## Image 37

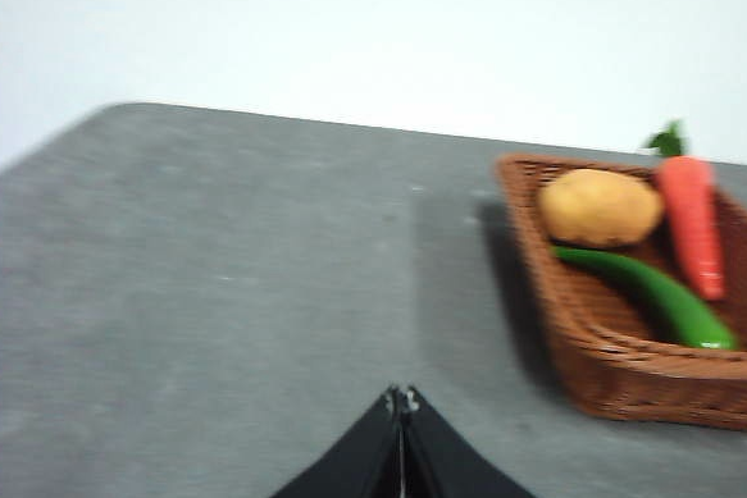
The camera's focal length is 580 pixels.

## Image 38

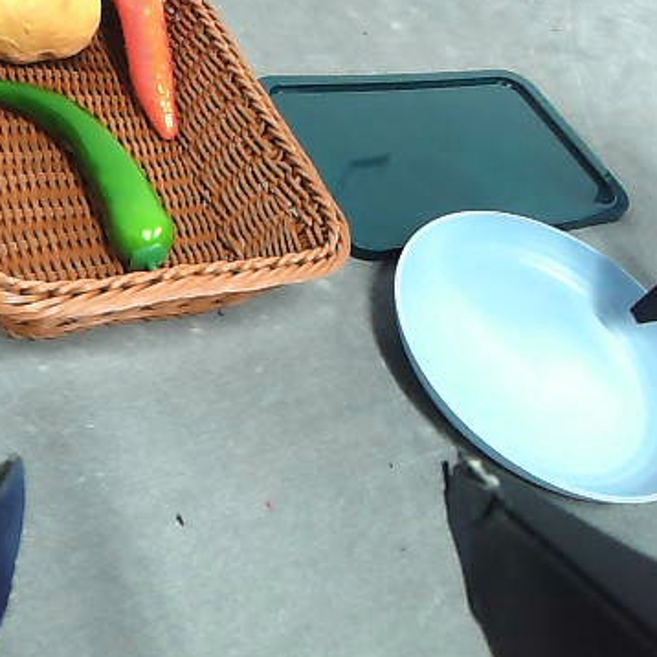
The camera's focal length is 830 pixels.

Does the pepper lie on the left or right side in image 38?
Left.
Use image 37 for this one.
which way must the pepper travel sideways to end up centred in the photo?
Left.
